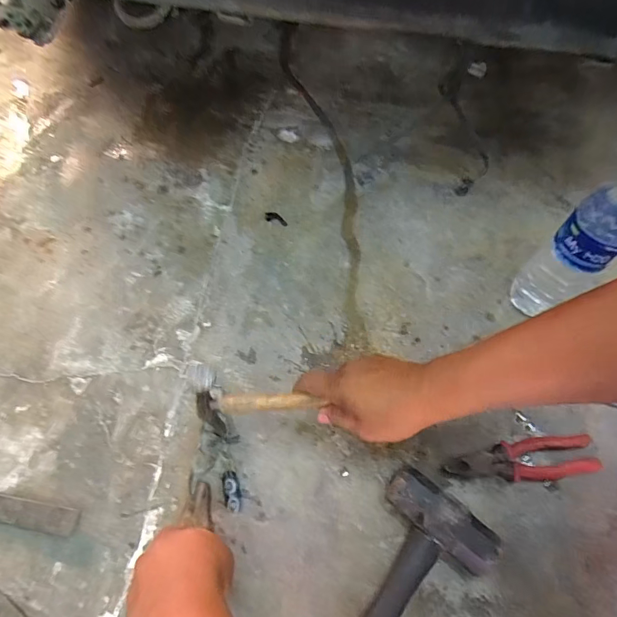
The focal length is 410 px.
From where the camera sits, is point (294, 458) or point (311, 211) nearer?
point (294, 458)

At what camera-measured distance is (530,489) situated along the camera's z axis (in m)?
0.526

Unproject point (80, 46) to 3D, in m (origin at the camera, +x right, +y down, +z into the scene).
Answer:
(-0.519, -0.597, 0.942)

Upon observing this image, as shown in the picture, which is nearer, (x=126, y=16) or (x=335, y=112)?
(x=126, y=16)

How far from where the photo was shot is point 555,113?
0.902 meters

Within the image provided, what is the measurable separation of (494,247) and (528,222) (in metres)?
0.094

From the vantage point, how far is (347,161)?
801mm

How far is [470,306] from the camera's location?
2.147 ft

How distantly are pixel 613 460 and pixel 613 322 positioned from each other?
323 mm

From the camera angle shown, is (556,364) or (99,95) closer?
(556,364)

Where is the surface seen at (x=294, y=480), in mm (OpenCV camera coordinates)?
(-18, 217, 524)

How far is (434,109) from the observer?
877 millimetres

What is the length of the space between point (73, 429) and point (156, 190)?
42.4 cm

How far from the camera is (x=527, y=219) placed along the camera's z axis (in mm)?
748

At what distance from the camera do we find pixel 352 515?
19.86 inches

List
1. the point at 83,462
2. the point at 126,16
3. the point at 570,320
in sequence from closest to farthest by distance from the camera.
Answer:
the point at 570,320, the point at 83,462, the point at 126,16

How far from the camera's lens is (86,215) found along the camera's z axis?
716 mm

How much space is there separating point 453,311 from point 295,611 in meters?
0.451

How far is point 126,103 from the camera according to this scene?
0.841 meters

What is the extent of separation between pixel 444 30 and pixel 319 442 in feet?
1.657

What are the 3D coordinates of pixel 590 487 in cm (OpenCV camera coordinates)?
(35.9, 22.7, 52.7)

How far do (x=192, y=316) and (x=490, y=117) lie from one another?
744mm

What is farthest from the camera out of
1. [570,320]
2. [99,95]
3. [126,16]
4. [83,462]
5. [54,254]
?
[99,95]
